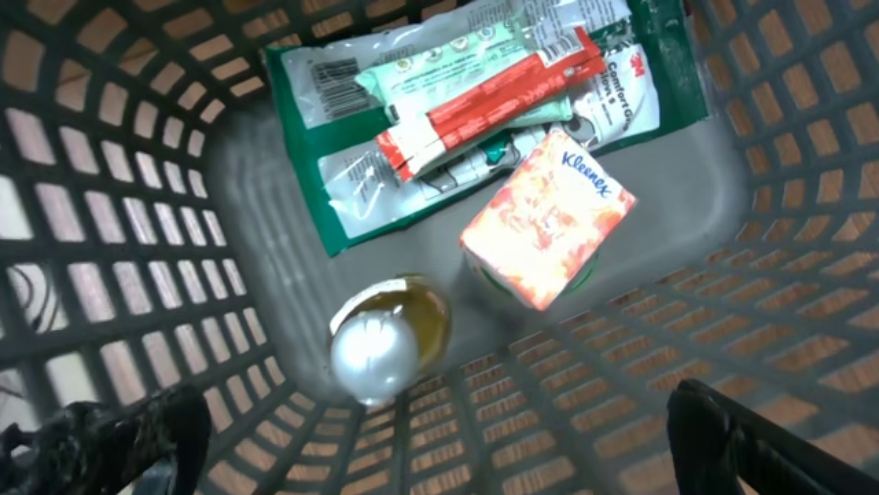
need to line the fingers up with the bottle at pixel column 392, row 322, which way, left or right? Left.
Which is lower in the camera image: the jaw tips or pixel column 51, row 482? Pixel column 51, row 482.
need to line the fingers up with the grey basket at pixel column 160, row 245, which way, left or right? Left.
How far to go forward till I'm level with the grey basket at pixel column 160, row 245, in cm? 13.8 cm.
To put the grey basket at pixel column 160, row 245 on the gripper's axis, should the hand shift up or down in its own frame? Down.
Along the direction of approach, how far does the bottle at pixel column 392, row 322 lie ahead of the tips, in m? 0.055 m.
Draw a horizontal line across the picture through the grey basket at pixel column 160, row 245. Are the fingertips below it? Yes.
